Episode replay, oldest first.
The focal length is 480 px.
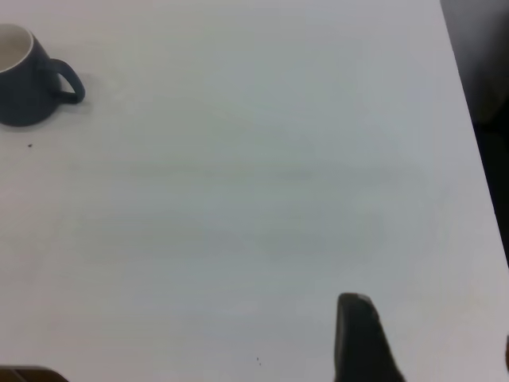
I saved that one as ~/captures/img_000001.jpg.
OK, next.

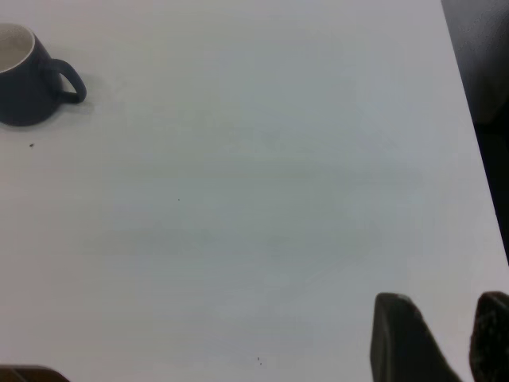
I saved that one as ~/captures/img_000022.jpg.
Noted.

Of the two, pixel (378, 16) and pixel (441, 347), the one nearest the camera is pixel (441, 347).
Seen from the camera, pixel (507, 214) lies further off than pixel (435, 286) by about 34.5 cm.
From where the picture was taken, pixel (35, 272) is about 49.0 cm away.
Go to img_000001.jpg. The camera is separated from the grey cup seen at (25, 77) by 51.2 cm.
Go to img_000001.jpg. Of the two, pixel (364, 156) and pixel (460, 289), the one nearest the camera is pixel (460, 289).
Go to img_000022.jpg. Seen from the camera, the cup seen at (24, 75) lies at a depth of 51.0 cm.
